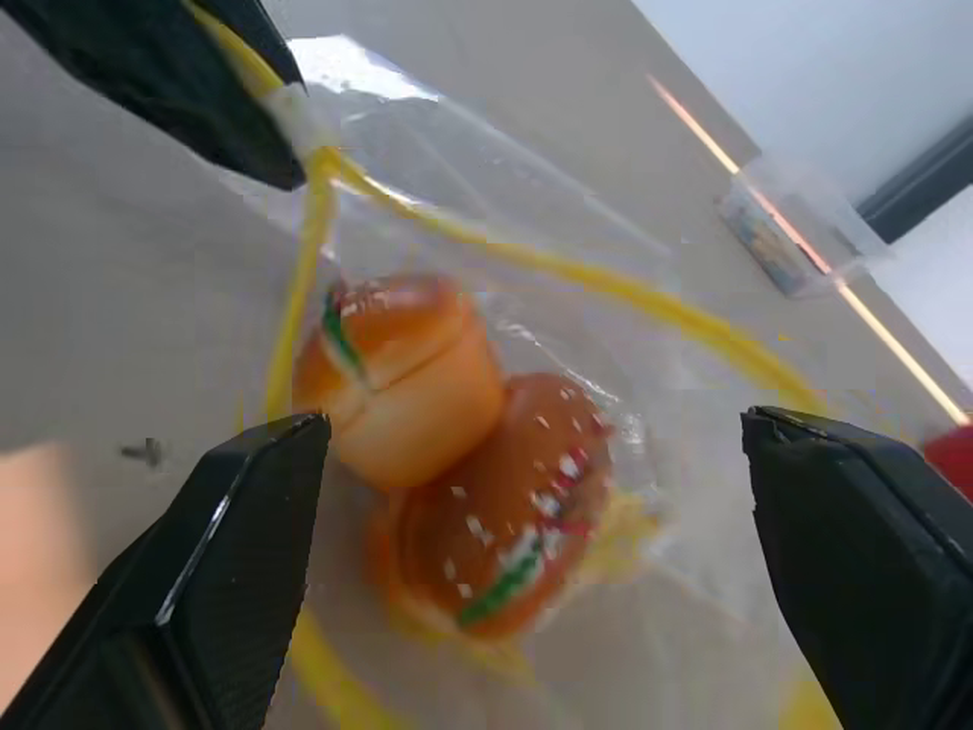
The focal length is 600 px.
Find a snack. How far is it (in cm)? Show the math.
Location: (397, 364)
Edge pixels: (332, 296), (467, 450)
Apparent span = √((467 − 332)² + (450 − 296)²) = 205 px
Real span ≈ 4.9 cm
Distance from the camera = focal length × real span ÷ apparent span = 600 × 4.9 ÷ 205 = 14.3 cm
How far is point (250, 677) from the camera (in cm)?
6.8
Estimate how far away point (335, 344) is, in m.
0.133
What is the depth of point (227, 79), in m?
0.104
